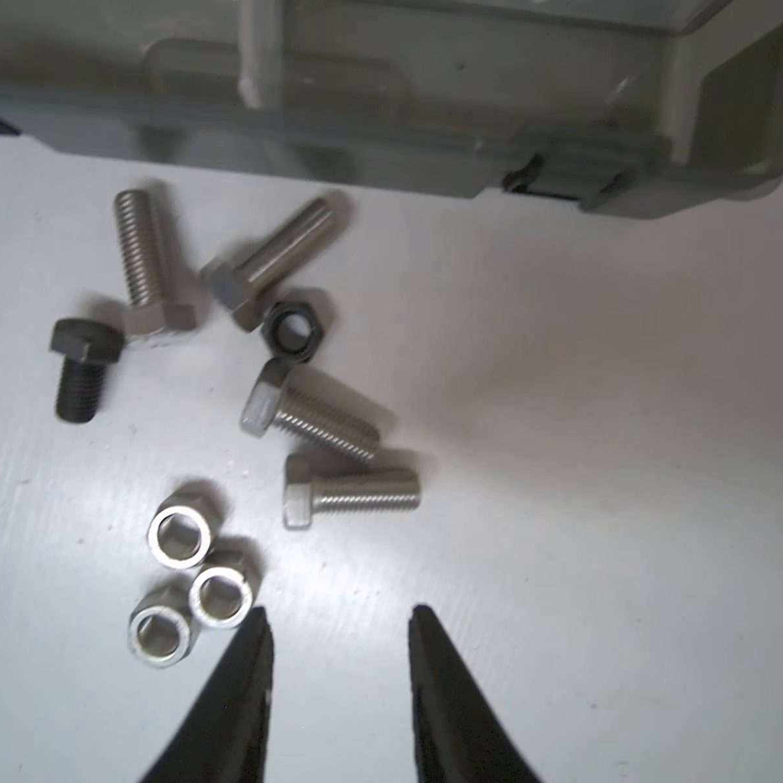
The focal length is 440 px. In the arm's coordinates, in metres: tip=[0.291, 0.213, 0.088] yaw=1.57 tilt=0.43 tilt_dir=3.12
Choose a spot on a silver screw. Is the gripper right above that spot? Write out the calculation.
Silver screw: at (385, 491)
Going straight down, the gripper lands at: (331, 517)
Gap right in the picture ~ 0.019 m
Gap up in the picture ~ 0.014 m
Picture right, in the arm's axes = (cos(yaw), sin(yaw)) = (cos(1.57), sin(1.57)) = (0.001, 1.000)
Picture up, in the arm's axes = (-sin(yaw), cos(yaw)) = (-1.000, 0.001)
Move = gap right * picture right + gap up * picture up = 0.019 * (0.001, 1.000) + 0.014 * (-1.000, 0.001) = (-0.014, 0.019) m
Target = tip + move = (0.291, 0.213) + (-0.014, 0.019) = (0.277, 0.232) m
Length of the move = sqrt((-0.014)**2 + 0.019**2) = 0.024 m
Lined up (within 0.02 m)? 0.024 >= 0.02, so no
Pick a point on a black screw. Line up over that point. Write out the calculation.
Black screw: at (89, 344)
Going straight down, the gripper lands at: (331, 517)
Gap right in the picture ~ -0.084 m
Gap up in the picture ~ 0.062 m
Picture right, in the arm's axes = (cos(yaw), sin(yaw)) = (cos(1.57), sin(1.57)) = (0.001, 1.000)
Picture up, in the arm's axes = (-sin(yaw), cos(yaw)) = (-1.000, 0.001)
Move = gap right * picture right + gap up * picture up = -0.084 * (0.001, 1.000) + 0.062 * (-1.000, 0.001) = (-0.062, -0.084) m
Target = tip + move = (0.291, 0.213) + (-0.062, -0.084) = (0.229, 0.129) m
Length of the move = sqrt((-0.062)**2 + (-0.084)**2) = 0.104 m
Lined up to begin with (within 0.02 m)? 0.104 >= 0.02, so no
